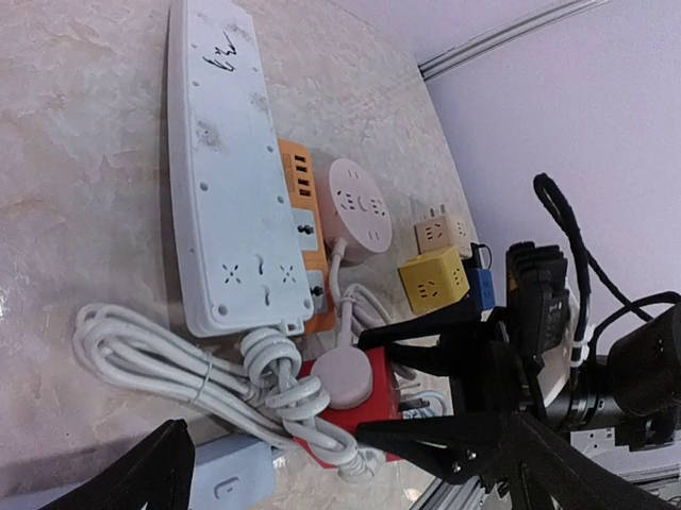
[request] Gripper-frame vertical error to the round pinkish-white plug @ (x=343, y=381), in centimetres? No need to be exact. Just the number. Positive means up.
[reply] -7
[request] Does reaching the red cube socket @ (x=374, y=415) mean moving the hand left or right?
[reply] right
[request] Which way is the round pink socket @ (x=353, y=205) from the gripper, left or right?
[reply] right
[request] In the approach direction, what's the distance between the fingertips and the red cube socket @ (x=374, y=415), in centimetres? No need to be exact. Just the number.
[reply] 7
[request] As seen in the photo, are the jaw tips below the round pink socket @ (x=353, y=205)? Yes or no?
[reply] yes
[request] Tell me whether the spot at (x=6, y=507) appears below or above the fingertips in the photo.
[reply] below
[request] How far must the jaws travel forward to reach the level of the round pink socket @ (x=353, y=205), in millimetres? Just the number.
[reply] 269
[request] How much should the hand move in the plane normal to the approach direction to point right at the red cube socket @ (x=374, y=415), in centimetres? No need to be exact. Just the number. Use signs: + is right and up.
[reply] 2, -8
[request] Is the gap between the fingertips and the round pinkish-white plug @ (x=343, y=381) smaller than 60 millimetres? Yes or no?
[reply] no
